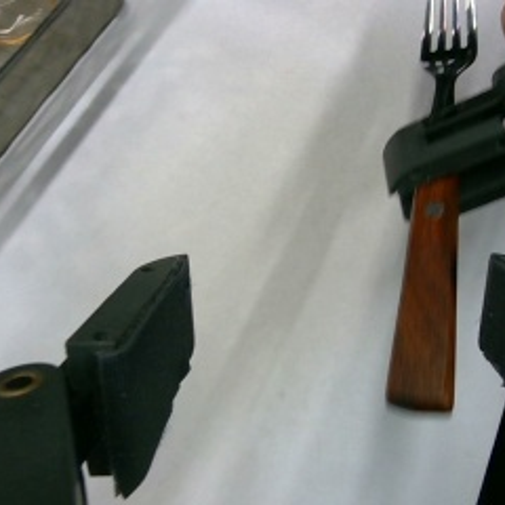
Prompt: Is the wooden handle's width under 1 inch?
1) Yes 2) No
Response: 1) Yes

